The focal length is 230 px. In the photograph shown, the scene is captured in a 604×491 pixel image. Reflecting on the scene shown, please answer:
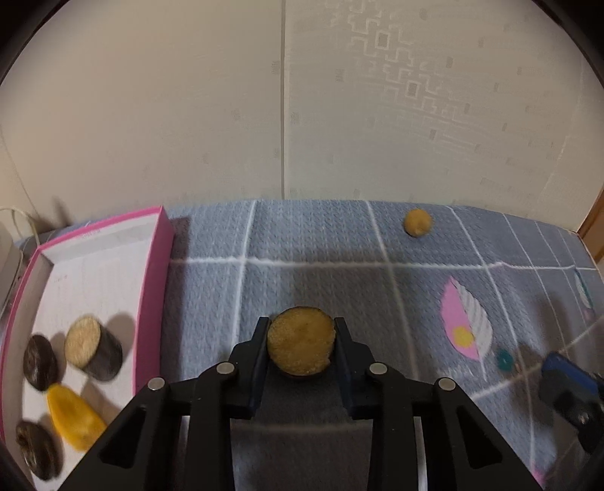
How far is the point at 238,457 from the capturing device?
82mm

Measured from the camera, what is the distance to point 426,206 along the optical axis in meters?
0.210

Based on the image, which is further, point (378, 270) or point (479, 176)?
point (479, 176)

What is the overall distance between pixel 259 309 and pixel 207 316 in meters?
0.033

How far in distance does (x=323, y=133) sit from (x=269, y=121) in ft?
0.149

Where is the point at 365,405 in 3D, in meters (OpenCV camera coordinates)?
(0.021, 0.046, 0.062)

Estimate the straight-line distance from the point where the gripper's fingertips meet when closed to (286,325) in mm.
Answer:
30

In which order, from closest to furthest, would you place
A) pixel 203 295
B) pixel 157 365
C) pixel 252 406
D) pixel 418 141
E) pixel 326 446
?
pixel 252 406 → pixel 326 446 → pixel 157 365 → pixel 203 295 → pixel 418 141

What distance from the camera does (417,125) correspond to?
15.8 cm

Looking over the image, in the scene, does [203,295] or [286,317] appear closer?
[286,317]

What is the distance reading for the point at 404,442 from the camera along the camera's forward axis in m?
0.043

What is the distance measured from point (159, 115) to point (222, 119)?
0.193ft

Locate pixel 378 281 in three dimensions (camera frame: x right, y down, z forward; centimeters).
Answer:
(5.3, 1.3, 15.3)

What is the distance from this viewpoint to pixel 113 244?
160 mm

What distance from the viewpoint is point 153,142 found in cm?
15.6

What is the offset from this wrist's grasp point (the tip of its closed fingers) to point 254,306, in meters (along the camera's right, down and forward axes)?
(-0.028, -0.008, 0.008)

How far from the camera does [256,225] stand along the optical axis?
18.3cm

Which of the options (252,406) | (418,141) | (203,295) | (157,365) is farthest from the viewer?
(418,141)

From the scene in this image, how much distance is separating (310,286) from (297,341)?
5.6 centimetres

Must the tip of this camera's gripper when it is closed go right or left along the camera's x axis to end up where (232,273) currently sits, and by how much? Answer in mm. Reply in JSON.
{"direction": "left", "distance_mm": 46}

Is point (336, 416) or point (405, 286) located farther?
point (405, 286)

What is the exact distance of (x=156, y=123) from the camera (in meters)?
0.144

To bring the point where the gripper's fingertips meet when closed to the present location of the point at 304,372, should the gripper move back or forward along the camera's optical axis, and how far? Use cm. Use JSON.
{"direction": "back", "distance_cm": 4.0}

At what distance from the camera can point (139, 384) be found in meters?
0.085

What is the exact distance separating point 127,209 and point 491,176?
1.383 feet

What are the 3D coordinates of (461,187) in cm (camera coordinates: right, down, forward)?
(18.1, -8.4, 20.5)

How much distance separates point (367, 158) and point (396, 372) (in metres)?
0.177
